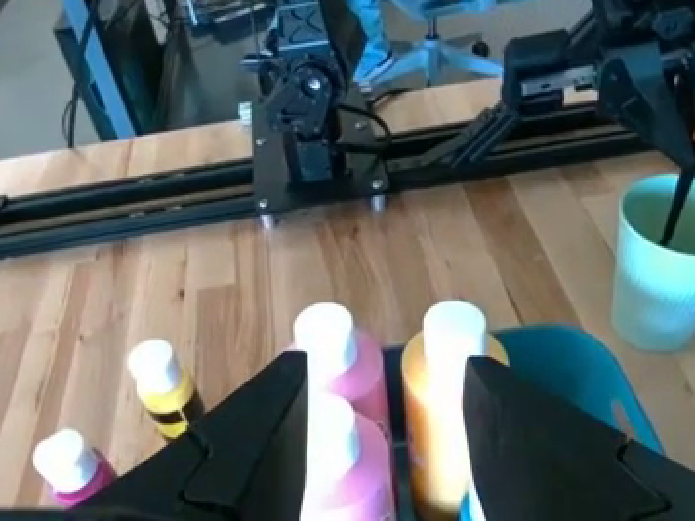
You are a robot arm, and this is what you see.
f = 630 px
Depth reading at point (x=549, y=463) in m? 0.074
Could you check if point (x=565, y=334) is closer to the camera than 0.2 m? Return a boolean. False
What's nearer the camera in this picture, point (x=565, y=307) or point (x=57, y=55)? point (x=565, y=307)
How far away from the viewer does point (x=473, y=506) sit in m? 0.293
